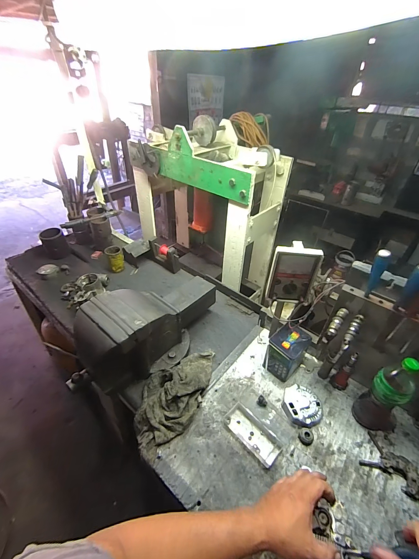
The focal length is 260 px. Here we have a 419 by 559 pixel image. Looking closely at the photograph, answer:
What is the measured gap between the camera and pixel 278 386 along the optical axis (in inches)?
32.47

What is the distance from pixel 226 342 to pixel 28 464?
128.2 cm

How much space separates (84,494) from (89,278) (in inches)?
41.08

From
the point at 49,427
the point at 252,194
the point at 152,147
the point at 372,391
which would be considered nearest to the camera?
the point at 372,391

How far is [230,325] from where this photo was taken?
1.085 m

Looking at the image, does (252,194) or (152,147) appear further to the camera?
(152,147)

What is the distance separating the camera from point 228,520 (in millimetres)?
412

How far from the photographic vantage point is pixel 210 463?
0.648 m

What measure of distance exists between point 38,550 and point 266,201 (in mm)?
1343

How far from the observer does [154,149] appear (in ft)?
4.001

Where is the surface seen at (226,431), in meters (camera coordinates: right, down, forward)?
(0.048, 0.424, 0.714)

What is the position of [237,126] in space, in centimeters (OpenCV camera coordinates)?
(14.1, -76.4, 128.0)

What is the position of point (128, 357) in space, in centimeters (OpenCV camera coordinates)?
(-23.0, 22.0, 72.4)

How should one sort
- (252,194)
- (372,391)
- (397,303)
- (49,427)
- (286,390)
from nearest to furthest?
(397,303) → (372,391) → (286,390) → (252,194) → (49,427)

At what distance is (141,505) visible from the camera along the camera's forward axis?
1226mm

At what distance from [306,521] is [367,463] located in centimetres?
34.8

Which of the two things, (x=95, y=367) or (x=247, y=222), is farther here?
(x=247, y=222)

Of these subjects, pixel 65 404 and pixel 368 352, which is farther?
pixel 65 404

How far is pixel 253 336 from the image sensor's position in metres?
1.003

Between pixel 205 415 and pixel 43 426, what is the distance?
1.228 m

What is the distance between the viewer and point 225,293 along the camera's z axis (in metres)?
1.179

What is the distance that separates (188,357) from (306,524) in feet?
1.801

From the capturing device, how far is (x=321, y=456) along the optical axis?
0.671 meters
